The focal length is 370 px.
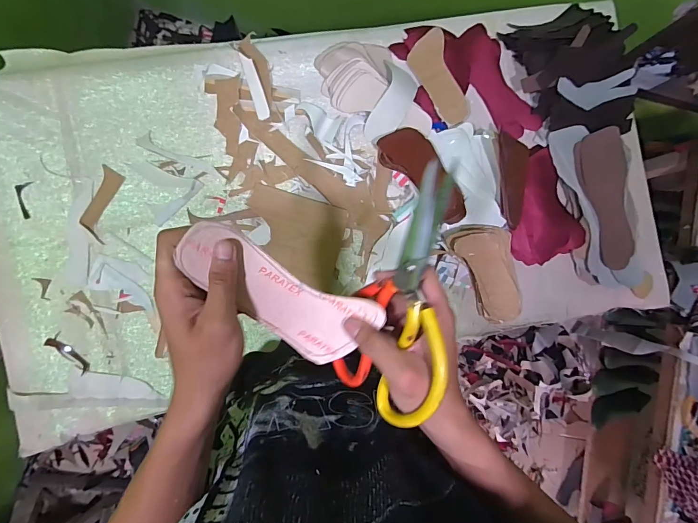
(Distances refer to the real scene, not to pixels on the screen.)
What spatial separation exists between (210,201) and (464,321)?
0.515 m

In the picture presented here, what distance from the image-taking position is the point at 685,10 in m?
0.915

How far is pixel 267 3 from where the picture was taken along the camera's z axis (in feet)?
4.106

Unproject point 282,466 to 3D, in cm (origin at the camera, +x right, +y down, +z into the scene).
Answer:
(-5.1, 15.7, 28.8)

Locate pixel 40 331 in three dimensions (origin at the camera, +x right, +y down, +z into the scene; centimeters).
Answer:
(-50.7, 11.6, 61.4)

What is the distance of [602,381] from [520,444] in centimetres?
43.7

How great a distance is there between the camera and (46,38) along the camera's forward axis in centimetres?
99.8

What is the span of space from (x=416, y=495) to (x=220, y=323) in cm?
18.6

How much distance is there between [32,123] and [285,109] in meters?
0.415

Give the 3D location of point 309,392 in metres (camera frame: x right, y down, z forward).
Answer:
(-0.041, 0.138, 0.393)

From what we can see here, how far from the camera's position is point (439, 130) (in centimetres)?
69.8

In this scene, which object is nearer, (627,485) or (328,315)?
(328,315)

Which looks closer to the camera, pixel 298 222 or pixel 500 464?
pixel 500 464

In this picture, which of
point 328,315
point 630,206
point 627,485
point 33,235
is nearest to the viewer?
point 328,315

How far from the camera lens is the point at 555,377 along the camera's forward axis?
151.9 cm

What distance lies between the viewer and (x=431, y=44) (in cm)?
67.6

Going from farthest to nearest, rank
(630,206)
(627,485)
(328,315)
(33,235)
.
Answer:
(627,485) > (630,206) > (33,235) > (328,315)

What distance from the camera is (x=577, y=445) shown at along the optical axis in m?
1.512

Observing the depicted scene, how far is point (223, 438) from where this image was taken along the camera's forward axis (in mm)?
400

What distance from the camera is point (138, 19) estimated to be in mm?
1340

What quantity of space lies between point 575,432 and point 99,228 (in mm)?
1775

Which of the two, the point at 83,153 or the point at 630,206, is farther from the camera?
the point at 630,206

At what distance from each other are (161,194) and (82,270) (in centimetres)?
18.1
